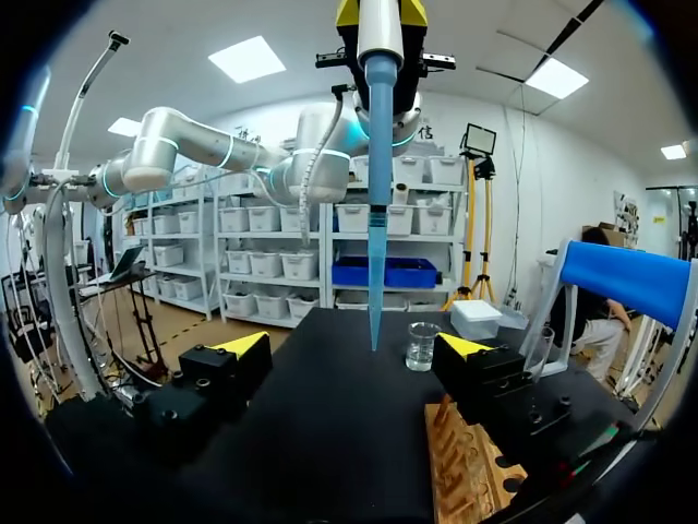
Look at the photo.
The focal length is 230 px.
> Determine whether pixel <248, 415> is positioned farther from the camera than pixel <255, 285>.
no
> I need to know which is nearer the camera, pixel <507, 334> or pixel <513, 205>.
pixel <507, 334>
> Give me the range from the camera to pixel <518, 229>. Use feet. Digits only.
7.0
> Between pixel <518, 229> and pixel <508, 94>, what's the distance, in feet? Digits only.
5.3
